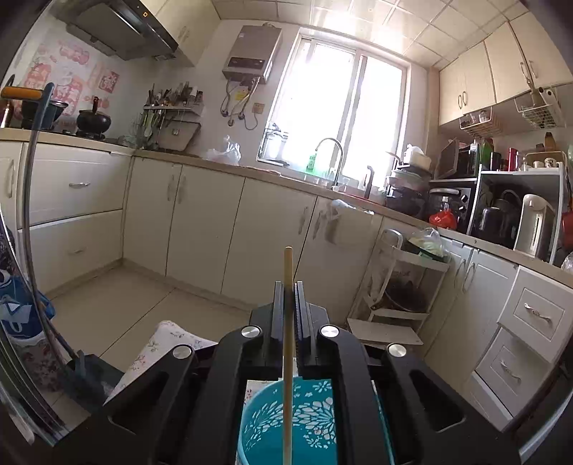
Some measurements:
distance between point (x=345, y=105) and the cabinets at (x=201, y=222) (m) ... 1.462
3D dist point (x=259, y=336) to point (x=308, y=114) (m) ... 1.824
lens-to-point (x=345, y=105) distance (m) ... 1.579
viewer distance to the cabinets at (x=201, y=222) (m) ... 1.134
point (x=126, y=145) / point (x=309, y=212) distance (m) ... 1.275
point (x=259, y=336) depth (from camera) (m) ... 0.073
